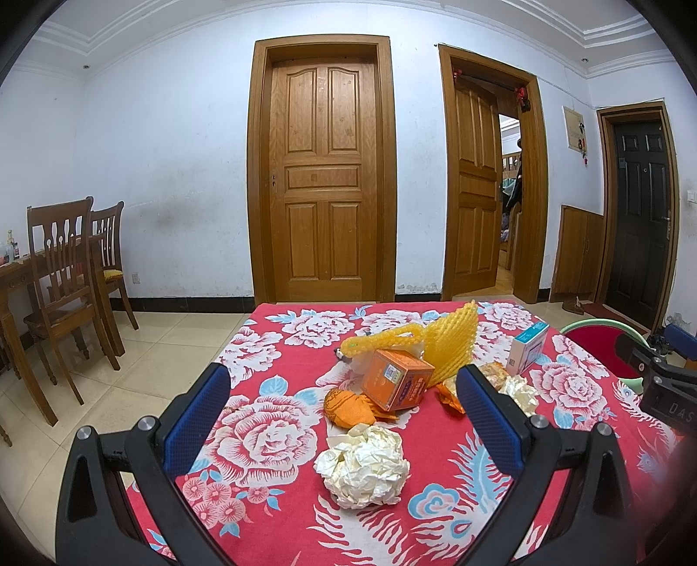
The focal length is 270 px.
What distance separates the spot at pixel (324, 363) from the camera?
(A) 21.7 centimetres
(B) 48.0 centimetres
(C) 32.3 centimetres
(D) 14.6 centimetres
(C) 32.3 centimetres
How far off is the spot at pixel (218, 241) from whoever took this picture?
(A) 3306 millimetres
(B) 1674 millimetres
(B) 1674 millimetres
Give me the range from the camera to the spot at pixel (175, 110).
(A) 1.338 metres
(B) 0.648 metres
(A) 1.338 metres
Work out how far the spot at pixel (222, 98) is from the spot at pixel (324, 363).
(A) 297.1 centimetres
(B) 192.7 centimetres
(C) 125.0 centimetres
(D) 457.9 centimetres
(B) 192.7 centimetres
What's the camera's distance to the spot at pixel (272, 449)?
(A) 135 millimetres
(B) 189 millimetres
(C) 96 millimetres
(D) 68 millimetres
(B) 189 millimetres
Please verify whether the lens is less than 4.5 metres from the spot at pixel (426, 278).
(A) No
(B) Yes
(B) Yes
